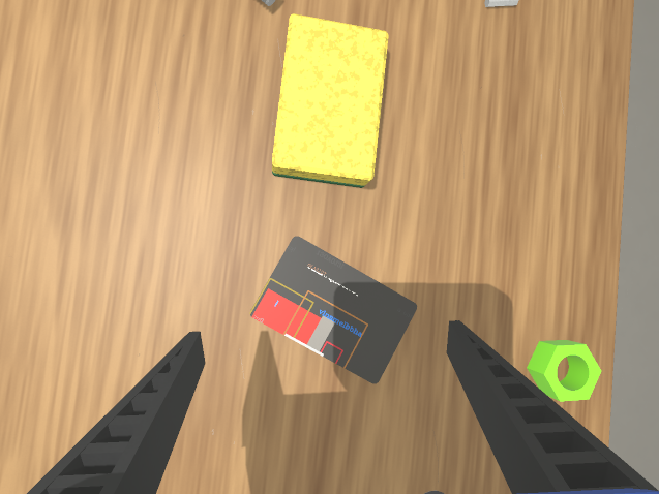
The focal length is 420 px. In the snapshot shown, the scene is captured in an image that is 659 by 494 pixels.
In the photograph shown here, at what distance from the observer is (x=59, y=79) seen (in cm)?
23.2

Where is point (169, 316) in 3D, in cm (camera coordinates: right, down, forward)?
(-9.0, 3.9, 23.2)

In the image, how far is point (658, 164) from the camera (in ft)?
3.63

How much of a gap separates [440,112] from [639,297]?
1.12 metres

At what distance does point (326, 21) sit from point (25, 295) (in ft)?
0.72

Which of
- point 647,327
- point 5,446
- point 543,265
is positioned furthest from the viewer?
point 647,327

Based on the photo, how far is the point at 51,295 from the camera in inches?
8.85

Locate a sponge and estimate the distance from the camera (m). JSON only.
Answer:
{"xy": [329, 102], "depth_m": 0.227}

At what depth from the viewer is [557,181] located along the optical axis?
0.882 ft

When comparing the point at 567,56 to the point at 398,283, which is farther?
the point at 567,56

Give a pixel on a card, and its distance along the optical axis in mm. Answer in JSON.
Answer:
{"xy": [334, 310], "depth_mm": 244}

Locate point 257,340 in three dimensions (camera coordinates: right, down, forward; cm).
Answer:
(-4.1, 5.4, 23.8)

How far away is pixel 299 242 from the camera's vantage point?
0.799 feet

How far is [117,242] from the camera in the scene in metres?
0.23

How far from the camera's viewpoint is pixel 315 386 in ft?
0.79

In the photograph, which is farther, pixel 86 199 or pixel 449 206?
pixel 449 206

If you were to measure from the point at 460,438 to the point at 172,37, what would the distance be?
292mm

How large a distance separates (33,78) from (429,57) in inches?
9.09

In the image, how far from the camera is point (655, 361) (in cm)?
107.1

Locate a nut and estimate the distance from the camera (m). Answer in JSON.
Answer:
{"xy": [575, 375], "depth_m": 0.255}
